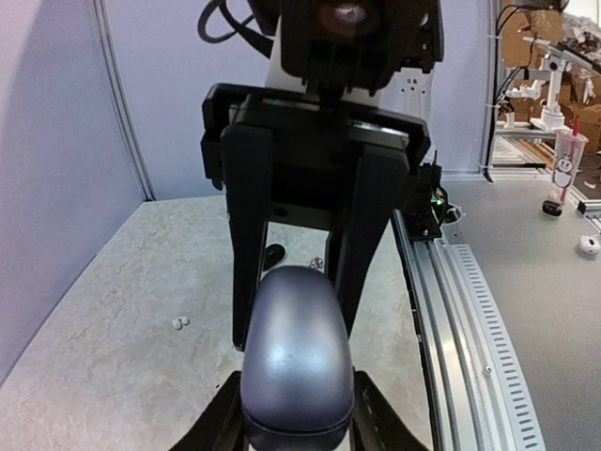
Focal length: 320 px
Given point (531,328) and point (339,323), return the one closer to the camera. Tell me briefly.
Point (339,323), by the look of it.
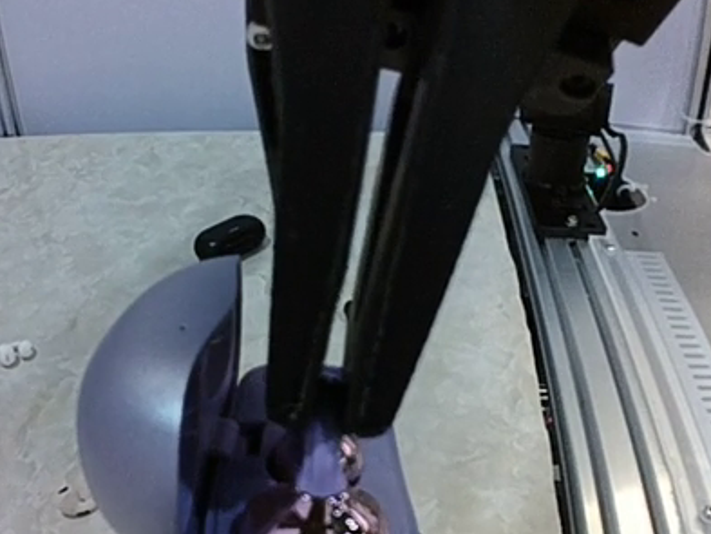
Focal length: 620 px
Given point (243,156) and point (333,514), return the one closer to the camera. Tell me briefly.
Point (333,514), by the look of it.
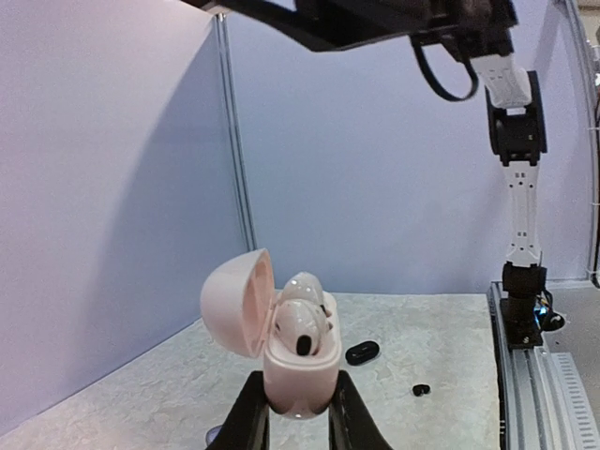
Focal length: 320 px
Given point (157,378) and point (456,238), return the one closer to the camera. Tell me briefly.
Point (157,378), by the look of it.
